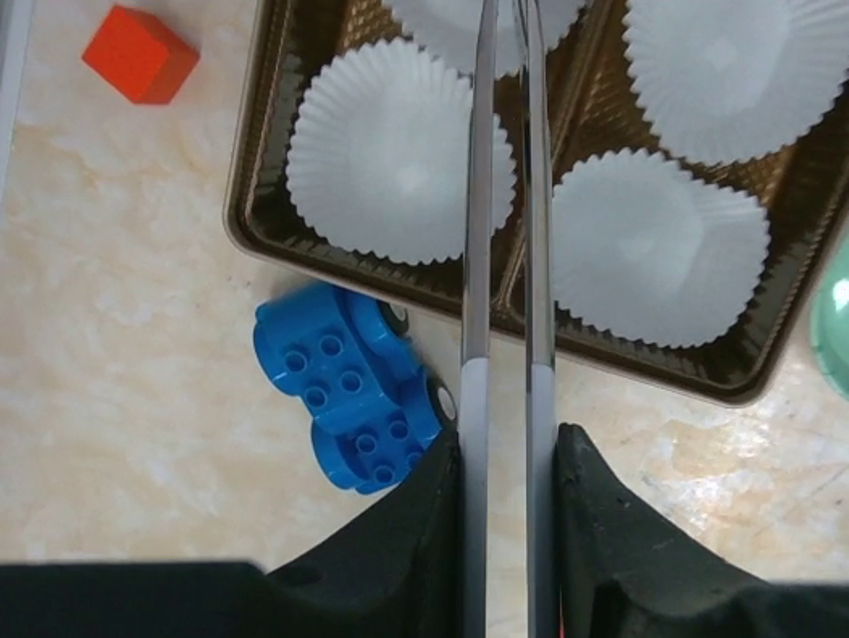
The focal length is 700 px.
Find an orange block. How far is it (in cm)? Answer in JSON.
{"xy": [136, 54], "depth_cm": 25.1}
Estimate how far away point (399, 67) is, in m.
0.25
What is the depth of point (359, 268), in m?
0.25
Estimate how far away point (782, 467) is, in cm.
31.6
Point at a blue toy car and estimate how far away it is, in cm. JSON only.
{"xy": [336, 356], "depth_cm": 26.7}
